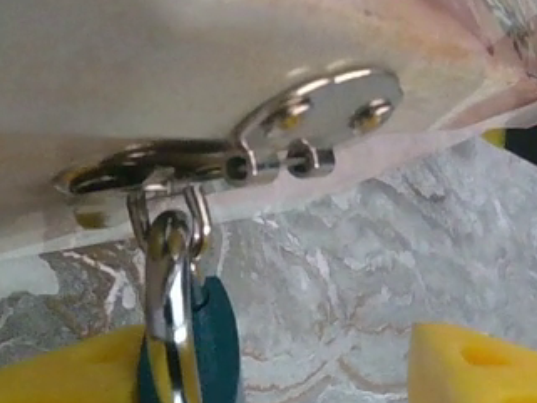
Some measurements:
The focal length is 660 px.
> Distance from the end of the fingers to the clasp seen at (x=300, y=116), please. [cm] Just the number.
4.7
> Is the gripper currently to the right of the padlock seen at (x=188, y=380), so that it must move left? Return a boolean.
True
